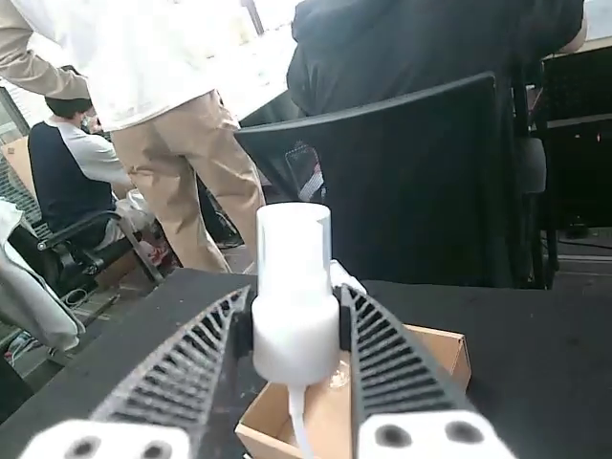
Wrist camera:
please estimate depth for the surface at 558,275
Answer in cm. About 125.6 centimetres.
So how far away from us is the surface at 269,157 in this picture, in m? I'd say 0.780 metres.
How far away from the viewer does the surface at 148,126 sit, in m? 1.080 metres, roughly.
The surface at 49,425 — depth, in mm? Roughly 513 millimetres.
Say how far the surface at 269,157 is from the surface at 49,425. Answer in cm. Roughly 50.8 centimetres.
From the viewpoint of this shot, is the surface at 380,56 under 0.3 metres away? Nope.
